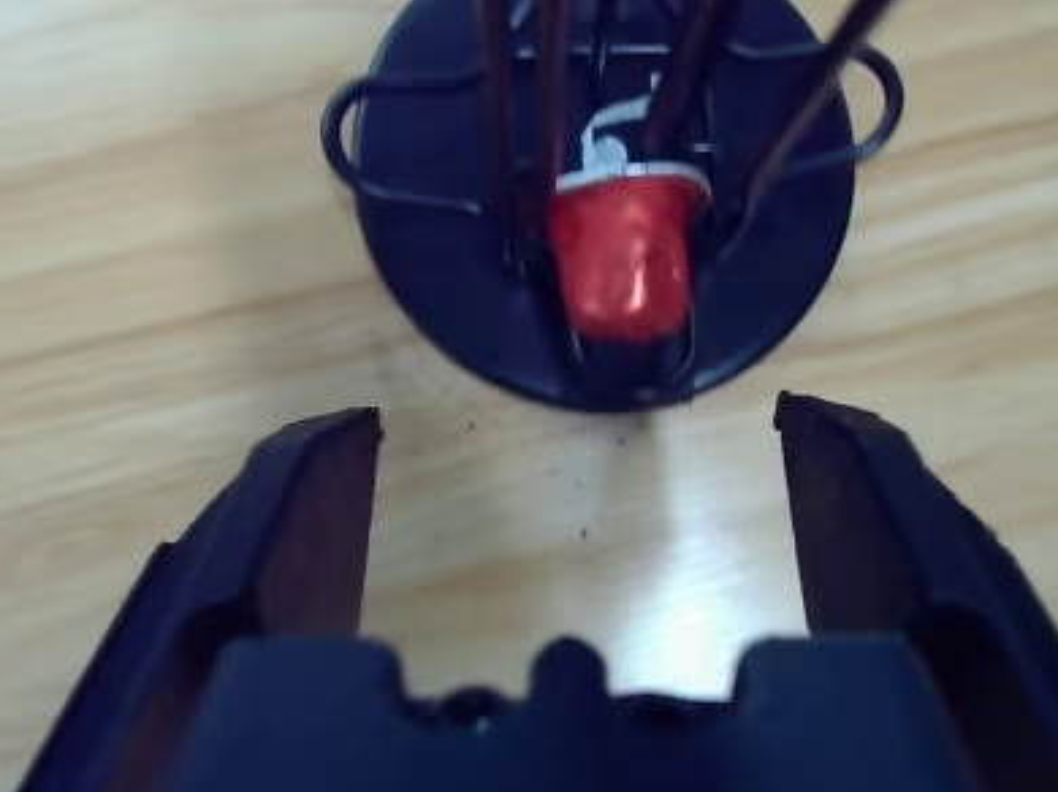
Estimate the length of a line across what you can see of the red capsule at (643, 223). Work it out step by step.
Real span ≈ 2.8 cm
Edges: (549, 209), (696, 232)
Span in the image = sqrt((696 - 549)^2 + (232 - 209)^2) = 149 px
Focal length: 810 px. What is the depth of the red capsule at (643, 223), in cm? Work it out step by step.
Distance = focal length * real span / span in the image = 810 * 2.8 / 149 = 15.2 cm
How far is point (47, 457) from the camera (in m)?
0.17
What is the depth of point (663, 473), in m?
0.18
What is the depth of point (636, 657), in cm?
17.9
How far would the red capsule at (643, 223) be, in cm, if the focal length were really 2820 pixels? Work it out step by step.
Distance = focal length * real span / span in the image = 2820 * 2.8 / 149 = 53.0 cm
